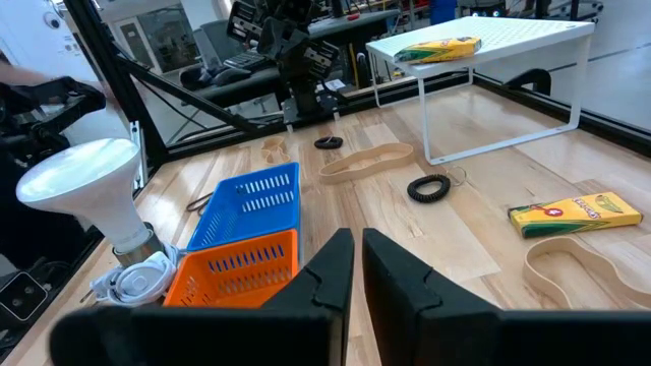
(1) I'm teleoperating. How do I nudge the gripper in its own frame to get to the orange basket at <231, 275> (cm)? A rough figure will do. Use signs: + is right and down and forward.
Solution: (-11, 14, 18)
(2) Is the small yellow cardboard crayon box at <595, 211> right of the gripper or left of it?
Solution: right
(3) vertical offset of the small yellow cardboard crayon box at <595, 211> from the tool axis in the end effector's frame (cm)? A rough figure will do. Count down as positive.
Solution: 7
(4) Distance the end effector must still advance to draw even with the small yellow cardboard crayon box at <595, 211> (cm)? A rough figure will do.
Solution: 18
